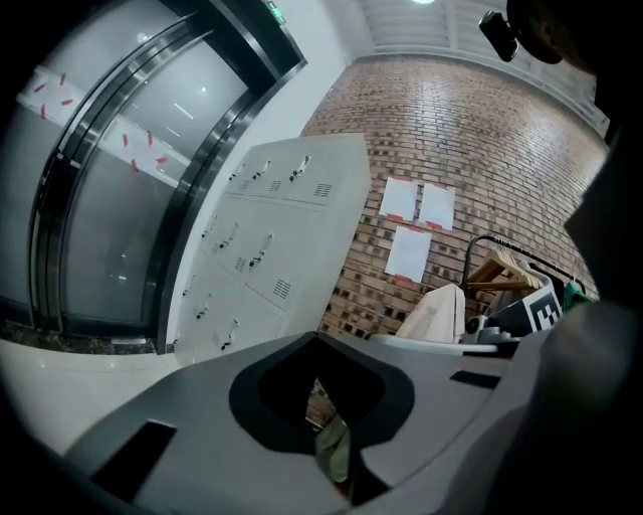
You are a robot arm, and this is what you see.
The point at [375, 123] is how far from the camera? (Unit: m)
1.136
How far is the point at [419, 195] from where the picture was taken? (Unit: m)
0.855
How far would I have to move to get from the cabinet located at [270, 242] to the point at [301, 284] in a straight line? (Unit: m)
0.247
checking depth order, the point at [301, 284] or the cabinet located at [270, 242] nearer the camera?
point at [301, 284]
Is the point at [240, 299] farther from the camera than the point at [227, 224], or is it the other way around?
point at [227, 224]
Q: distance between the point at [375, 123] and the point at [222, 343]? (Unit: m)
2.085
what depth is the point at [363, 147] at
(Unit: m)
0.693
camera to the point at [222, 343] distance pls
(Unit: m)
0.652
